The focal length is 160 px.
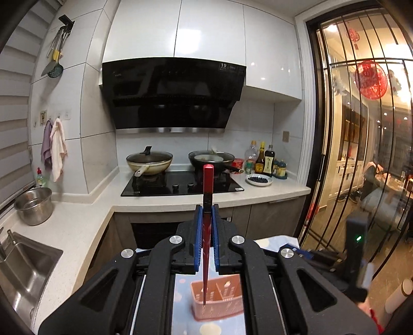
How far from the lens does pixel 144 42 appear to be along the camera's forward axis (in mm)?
682

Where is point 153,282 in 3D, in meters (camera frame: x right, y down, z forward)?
(-0.020, 0.044, 0.047)

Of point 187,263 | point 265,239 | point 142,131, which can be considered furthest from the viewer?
point 142,131

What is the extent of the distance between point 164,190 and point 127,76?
732mm

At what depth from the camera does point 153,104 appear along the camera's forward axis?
101.6cm

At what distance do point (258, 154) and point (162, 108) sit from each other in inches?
34.65

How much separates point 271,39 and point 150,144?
128.5 cm

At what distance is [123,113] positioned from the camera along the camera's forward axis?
100.2cm

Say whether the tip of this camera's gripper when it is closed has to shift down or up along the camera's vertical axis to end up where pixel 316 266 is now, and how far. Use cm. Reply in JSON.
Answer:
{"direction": "down", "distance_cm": 9.9}

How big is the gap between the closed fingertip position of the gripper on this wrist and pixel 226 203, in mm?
753

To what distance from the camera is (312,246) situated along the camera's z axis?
102.0 cm

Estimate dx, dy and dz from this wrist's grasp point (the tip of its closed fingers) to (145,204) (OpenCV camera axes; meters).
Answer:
(-0.317, 0.156, 0.629)

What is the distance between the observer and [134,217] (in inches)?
30.12

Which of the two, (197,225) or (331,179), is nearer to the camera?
(197,225)

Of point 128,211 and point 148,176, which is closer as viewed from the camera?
point 128,211

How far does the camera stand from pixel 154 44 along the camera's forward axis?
2.302 feet

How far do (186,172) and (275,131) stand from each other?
36.74 inches

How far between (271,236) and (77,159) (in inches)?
53.48

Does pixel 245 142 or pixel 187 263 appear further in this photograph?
pixel 245 142

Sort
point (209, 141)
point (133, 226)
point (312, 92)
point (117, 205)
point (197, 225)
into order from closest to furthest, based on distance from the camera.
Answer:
1. point (197, 225)
2. point (117, 205)
3. point (133, 226)
4. point (312, 92)
5. point (209, 141)

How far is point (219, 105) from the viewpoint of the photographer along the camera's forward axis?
1107mm

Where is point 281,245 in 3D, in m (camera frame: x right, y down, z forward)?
(0.317, 0.335, 0.570)

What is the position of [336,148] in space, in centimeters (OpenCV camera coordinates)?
(93.2, -13.5, 85.9)

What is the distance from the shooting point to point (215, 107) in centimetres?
112.1

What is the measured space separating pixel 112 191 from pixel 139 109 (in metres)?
0.600

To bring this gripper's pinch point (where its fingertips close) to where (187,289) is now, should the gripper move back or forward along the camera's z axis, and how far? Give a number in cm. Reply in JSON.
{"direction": "forward", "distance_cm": 24.7}

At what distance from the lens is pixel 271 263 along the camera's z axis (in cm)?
6.4
